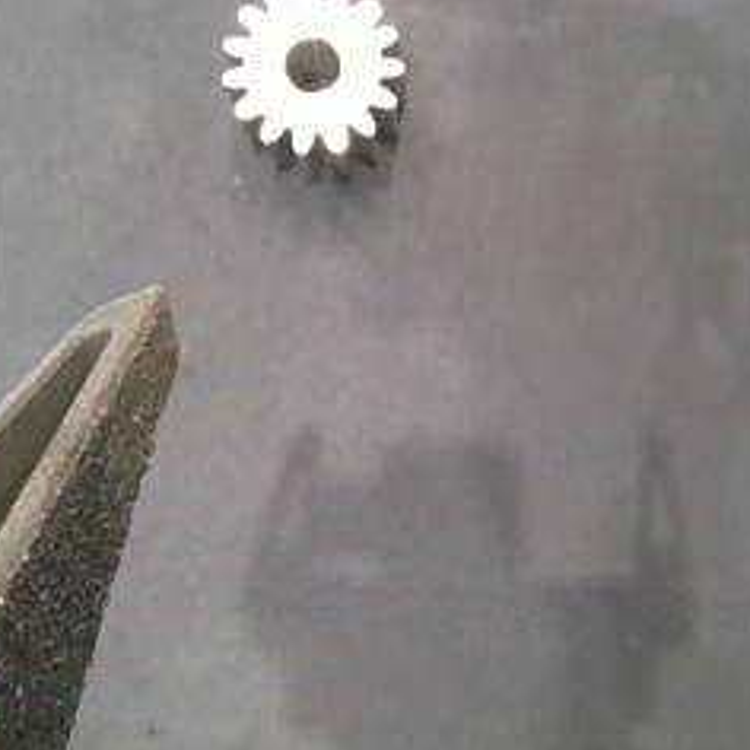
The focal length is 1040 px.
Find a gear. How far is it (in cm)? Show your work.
Position in the image: (313, 74)
Edges: (233, 68), (402, 68)
Size in pixels = 402 - 233 = 169 px
Real size ≈ 4.7 cm
Distance = focal length * real size / size in pixels = 1040 * 4.7 / 169 = 28.9 cm
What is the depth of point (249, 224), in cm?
31.3
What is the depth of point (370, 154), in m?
0.306
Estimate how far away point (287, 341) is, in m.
0.312
